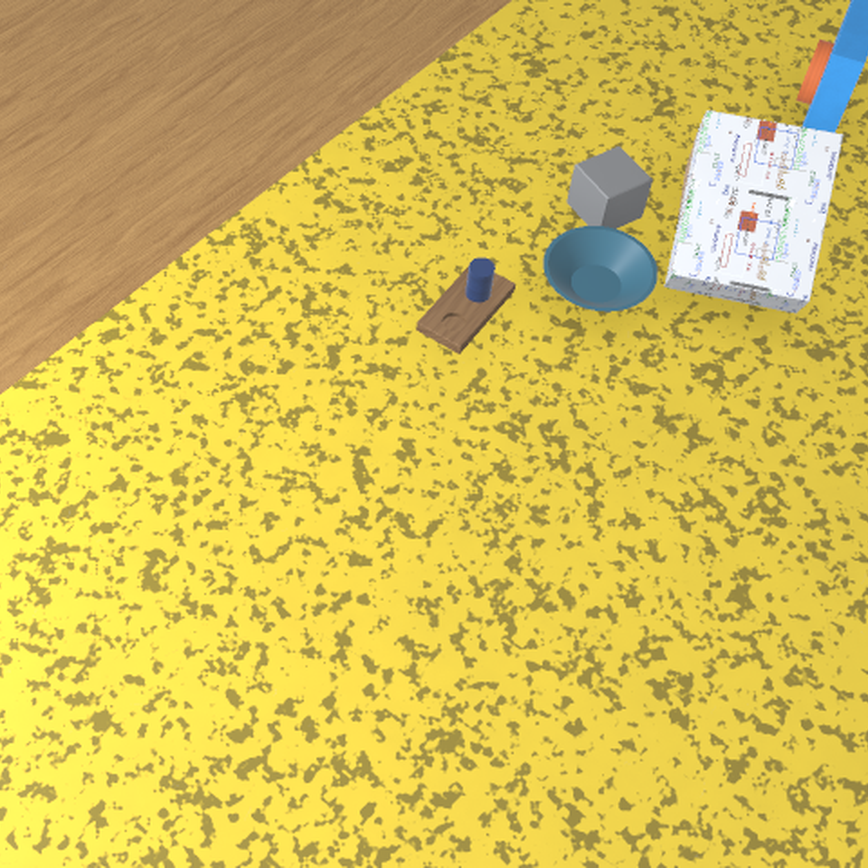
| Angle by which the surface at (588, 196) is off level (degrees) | 89 deg |
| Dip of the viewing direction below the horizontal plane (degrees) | 55 deg |
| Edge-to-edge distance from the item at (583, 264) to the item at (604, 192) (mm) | 12 millimetres |
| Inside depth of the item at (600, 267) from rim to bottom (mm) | 19 millimetres |
